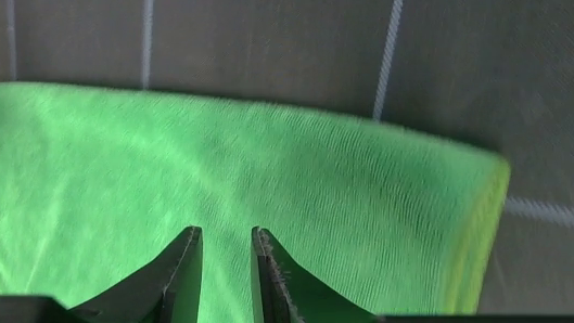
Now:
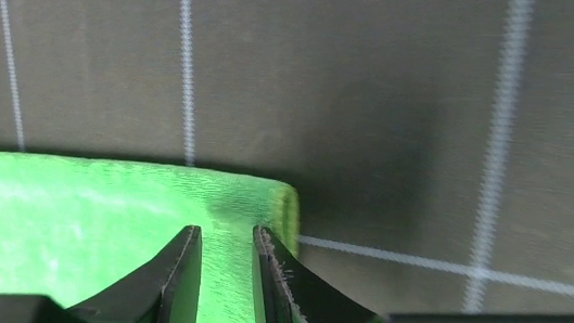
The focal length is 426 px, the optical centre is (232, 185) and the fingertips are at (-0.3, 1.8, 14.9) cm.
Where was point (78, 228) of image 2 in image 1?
[208, 178]
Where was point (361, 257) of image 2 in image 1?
out of view
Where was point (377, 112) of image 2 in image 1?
out of view
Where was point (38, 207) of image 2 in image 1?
[160, 153]
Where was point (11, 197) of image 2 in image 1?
[125, 142]
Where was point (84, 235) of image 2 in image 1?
[214, 187]
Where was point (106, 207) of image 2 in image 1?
[251, 158]
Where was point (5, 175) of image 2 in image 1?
[124, 116]
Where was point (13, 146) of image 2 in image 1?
[135, 82]
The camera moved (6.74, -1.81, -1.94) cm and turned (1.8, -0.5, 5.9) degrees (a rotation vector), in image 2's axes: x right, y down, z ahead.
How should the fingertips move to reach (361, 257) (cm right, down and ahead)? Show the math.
Same point in image 1: out of view, so can't triangulate
Depth by eye ≈ 14.4 cm
Right of the camera = (x - centre x) · depth / focal length = (361 - 232) · 14.4 / 426 = 4.4 cm
Down from the camera = (y - centre y) · depth / focal length = (257 - 185) · 14.4 / 426 = 2.4 cm
From the fingertips = (right, down, depth) - fingertips = (4.4, 2.4, 14.4) - (-0.3, 1.8, 14.9) = (4.7, 0.6, -0.5) cm
Between the fingers? maybe
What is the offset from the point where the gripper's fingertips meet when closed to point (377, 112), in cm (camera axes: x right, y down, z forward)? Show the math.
Same point in image 1: out of view, so can't triangulate
Depth by eye ≈ 13.1 cm
Right of the camera = (x - centre x) · depth / focal length = (377 - 232) · 13.1 / 426 = 4.5 cm
Down from the camera = (y - centre y) · depth / focal length = (112 - 185) · 13.1 / 426 = -2.2 cm
From the fingertips = (right, down, depth) - fingertips = (4.5, -2.2, 13.1) - (-0.3, 1.8, 14.9) = (4.8, -4.0, -1.8) cm
Between the fingers? no
